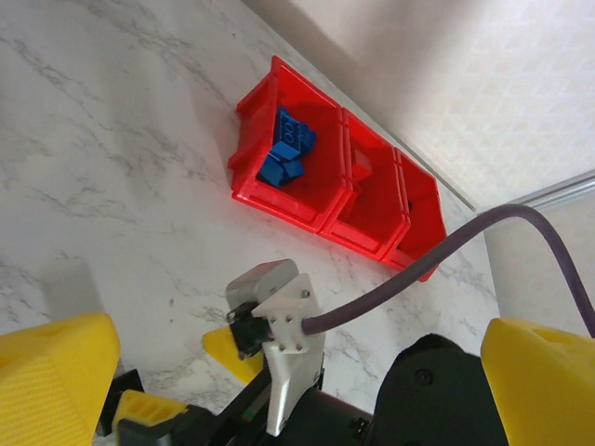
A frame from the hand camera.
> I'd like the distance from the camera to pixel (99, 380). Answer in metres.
About 0.086 m
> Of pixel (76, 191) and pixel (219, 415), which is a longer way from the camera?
Pixel (76, 191)
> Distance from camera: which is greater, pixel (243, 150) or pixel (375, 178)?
Pixel (375, 178)
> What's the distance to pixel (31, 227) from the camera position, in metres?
About 0.270 m
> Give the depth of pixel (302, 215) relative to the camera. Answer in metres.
About 0.428 m
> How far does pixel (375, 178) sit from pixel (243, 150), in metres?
About 0.240 m
